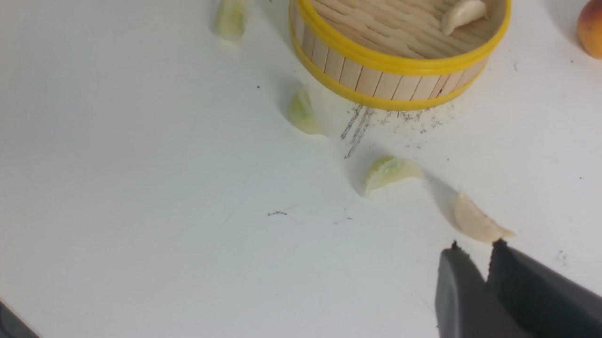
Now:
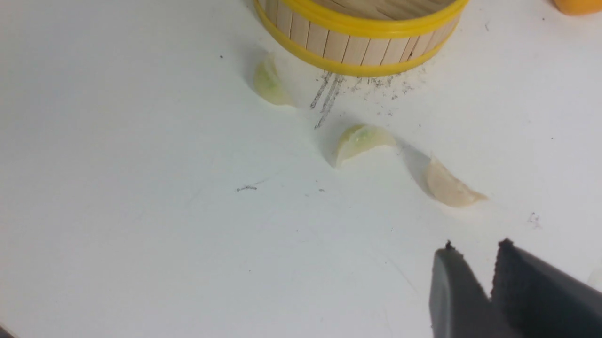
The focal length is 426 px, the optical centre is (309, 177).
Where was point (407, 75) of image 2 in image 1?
[436, 110]
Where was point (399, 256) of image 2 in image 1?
[424, 288]
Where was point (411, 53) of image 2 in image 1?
[441, 90]
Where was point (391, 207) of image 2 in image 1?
[418, 239]
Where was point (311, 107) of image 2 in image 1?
[342, 137]
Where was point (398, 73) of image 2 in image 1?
[427, 108]
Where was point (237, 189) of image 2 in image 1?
[268, 214]
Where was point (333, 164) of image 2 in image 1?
[361, 194]
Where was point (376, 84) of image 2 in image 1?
[405, 118]
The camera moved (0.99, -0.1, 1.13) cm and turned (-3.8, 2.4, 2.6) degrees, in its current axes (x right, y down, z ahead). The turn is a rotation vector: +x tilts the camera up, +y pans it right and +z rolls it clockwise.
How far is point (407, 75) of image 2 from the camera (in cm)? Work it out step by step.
Same point in image 1: (436, 110)
Lens distortion: small
Corrected for the turn = (436, 110) rotated by (3.8, -2.4, -2.6) degrees = (415, 76)
Disparity in x = 415 - 407 = 8 px, too small to triangulate
Estimated depth ≈ 43.0 cm
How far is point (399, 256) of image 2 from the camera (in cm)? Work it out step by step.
Same point in image 1: (424, 288)
Lens distortion: small
Corrected for the turn = (424, 288) rotated by (3.8, -2.4, -2.6) degrees = (408, 253)
Disparity in x = 408 - 399 = 9 px, too small to triangulate
Estimated depth ≈ 35.1 cm
